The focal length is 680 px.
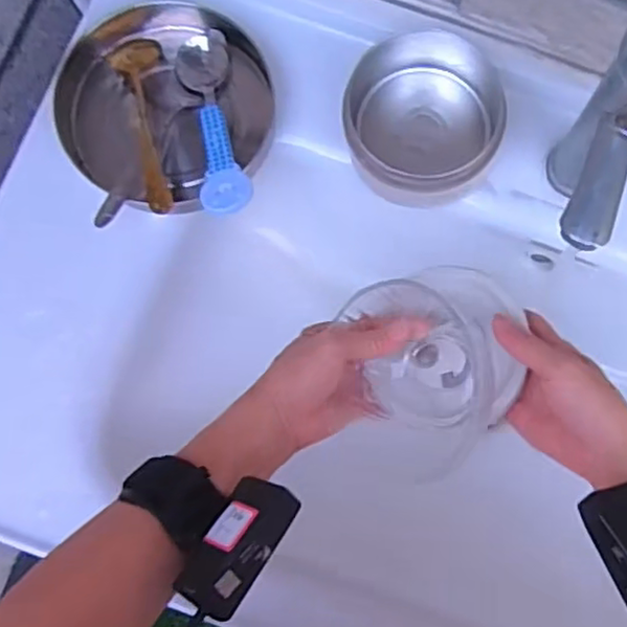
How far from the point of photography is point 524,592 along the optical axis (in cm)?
46.8

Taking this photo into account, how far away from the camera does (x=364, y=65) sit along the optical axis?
50.3 cm

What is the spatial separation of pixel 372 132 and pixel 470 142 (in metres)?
0.076

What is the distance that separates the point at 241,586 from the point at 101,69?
416 mm

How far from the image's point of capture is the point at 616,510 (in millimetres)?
332

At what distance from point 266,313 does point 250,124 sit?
15.4 centimetres

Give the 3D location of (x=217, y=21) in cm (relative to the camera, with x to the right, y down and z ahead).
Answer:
(-6.8, -22.0, 56.5)

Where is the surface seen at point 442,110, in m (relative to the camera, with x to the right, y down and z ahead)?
(0.102, -0.151, 0.529)

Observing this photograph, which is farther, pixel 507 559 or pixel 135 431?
pixel 135 431

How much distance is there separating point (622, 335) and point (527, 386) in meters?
0.146

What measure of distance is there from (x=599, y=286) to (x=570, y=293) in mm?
23

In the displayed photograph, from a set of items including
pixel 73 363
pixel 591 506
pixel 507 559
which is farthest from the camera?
pixel 73 363

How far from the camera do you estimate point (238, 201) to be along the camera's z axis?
0.503 m

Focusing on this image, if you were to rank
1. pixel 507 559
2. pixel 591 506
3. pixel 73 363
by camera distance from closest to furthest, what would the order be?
1. pixel 591 506
2. pixel 507 559
3. pixel 73 363

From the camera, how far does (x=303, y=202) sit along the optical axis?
0.593 meters

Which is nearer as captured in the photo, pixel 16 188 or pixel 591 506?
pixel 591 506

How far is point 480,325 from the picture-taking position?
0.444m

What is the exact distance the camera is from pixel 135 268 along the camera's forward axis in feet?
1.777

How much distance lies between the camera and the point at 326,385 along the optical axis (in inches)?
16.77

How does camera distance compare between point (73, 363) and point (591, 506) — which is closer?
point (591, 506)

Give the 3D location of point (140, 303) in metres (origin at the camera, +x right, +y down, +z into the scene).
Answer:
(-0.125, -0.004, 0.540)

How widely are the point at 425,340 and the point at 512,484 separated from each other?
0.429ft

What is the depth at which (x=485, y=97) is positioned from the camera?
525mm
